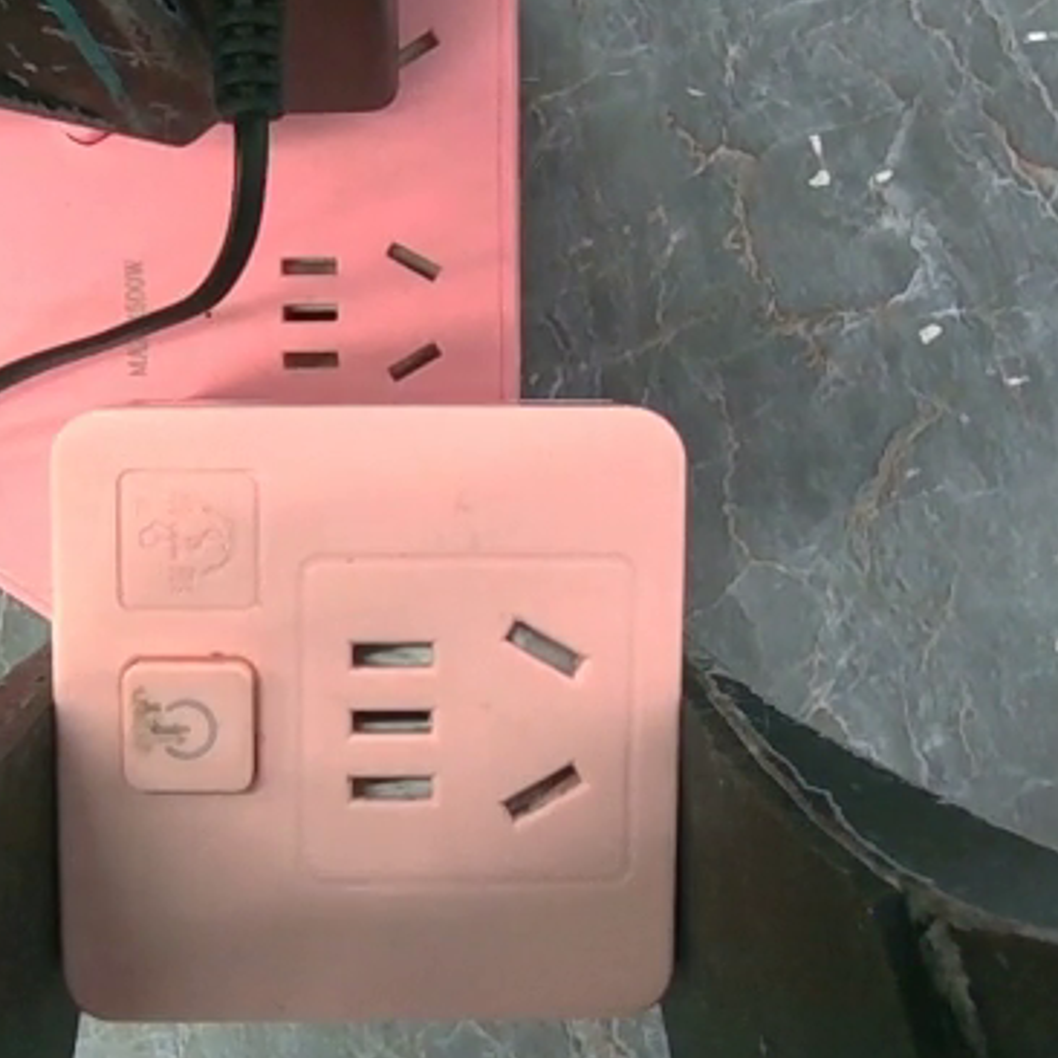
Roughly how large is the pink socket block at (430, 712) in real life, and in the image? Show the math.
Actual span: about 5.8 cm
Edges: (59, 712), (677, 712)
Span in the image = 677 - 59 = 618 px
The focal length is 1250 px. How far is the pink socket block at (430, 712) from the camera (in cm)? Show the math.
Depth = focal length * actual span / span in the image = 1250 * 5.8 / 618 = 11.7 cm
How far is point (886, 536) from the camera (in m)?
0.204
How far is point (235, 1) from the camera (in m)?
0.121
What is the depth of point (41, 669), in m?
0.124
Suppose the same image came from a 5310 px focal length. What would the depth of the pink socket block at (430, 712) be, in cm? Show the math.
Depth = focal length * actual span / span in the image = 5310 * 5.8 / 618 = 49.8 cm
